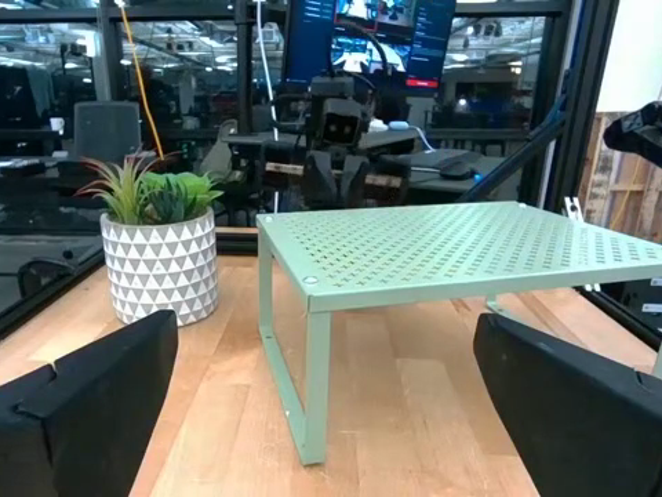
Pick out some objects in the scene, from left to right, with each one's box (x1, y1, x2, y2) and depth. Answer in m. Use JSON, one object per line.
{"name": "green succulent plant", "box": [77, 159, 222, 225], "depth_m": 0.490}
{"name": "white patterned plant pot", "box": [101, 210, 218, 326], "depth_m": 0.493}
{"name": "computer monitor", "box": [284, 0, 457, 97], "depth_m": 1.288}
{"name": "black computer mouse", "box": [440, 160, 477, 181], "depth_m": 1.137}

